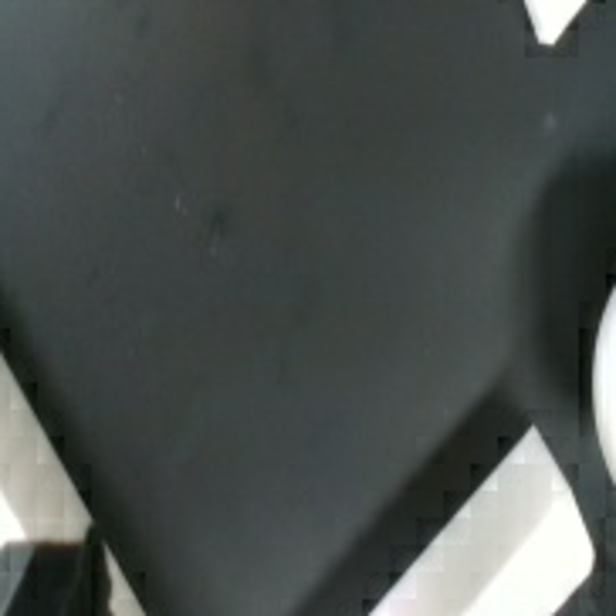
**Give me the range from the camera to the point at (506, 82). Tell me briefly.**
I'd estimate 189 millimetres.

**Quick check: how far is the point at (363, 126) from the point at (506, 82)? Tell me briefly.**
Around 51 millimetres, point to point.

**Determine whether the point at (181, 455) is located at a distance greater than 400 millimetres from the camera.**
No.

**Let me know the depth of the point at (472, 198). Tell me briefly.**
I'd say 195 millimetres.

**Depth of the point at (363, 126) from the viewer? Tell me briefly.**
Depth: 190 millimetres.

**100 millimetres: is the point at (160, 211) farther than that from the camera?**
Yes.

